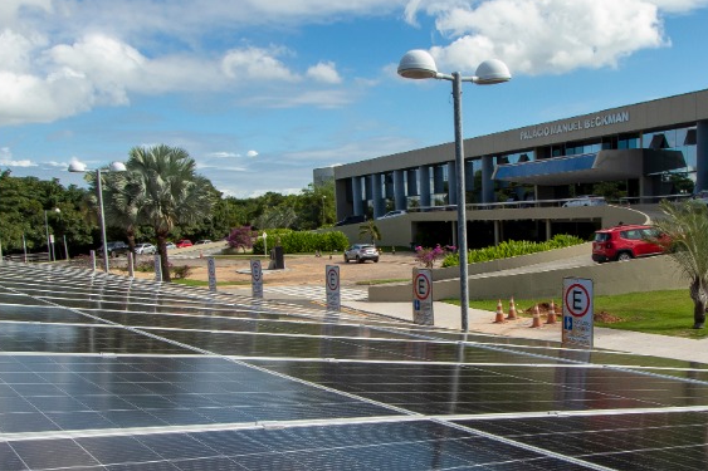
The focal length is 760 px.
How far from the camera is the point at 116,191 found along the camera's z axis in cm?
5033

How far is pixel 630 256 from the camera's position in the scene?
1560 inches

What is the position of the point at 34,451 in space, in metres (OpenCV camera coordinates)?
(-2.25, 1.56, 5.65)

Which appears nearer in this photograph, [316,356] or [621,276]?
[316,356]

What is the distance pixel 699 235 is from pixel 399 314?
1393 centimetres

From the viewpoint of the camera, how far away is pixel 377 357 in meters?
12.8

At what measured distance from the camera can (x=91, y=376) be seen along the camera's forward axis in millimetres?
8978

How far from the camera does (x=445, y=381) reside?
10479 millimetres

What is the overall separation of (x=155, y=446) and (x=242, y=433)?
2.69 feet

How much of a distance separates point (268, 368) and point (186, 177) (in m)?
41.2

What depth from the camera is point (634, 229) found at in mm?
38952

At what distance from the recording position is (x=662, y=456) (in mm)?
6332

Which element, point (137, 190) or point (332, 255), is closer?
point (137, 190)

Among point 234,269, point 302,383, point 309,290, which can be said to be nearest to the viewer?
point 302,383

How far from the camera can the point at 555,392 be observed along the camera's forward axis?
9.98 m

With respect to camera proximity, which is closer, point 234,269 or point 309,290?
point 309,290

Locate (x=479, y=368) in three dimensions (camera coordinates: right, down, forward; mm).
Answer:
(2076, 2195, 12225)

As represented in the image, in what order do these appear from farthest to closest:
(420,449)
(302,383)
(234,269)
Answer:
(234,269) → (302,383) → (420,449)

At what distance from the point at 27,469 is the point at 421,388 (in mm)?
5353

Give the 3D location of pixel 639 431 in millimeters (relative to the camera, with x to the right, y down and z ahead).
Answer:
(2928, 2012, 7404)

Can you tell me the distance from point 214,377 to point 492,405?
3.39m

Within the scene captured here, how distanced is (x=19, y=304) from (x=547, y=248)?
34.1 m

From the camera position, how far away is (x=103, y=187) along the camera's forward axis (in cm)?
5181
